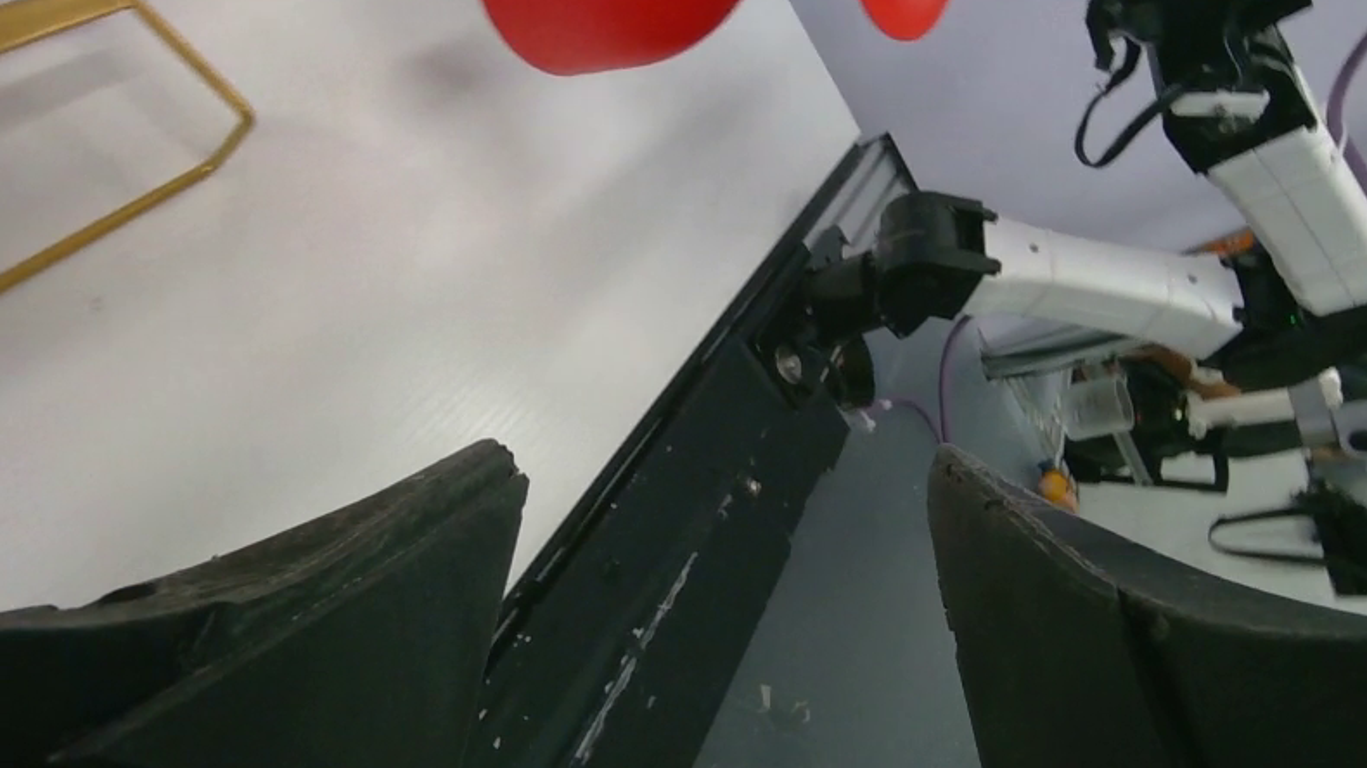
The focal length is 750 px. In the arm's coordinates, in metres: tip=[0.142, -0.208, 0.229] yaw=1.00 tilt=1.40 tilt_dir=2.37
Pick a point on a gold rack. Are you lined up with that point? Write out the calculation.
Gold rack: at (38, 16)
Going straight down, the gripper lands at: (291, 567)
Gap right in the picture ≈ -0.125 m
Gap up in the picture ≈ 0.149 m
Picture right, in the arm's axes = (cos(yaw), sin(yaw)) = (cos(1.00), sin(1.00)) = (0.540, 0.841)
Picture up, in the arm's axes = (-sin(yaw), cos(yaw)) = (-0.841, 0.540)
Move = gap right · picture right + gap up · picture up = -0.125 · (0.540, 0.841) + 0.149 · (-0.841, 0.540) = (-0.193, -0.025) m
New position = tip + move = (0.142, -0.208) + (-0.193, -0.025) = (-0.051, -0.233) m
Length of the move = √((-0.193)² + (-0.025)²) = 0.195 m
Lined up (within 0.02 m)? 0.195 ≥ 0.02, so no
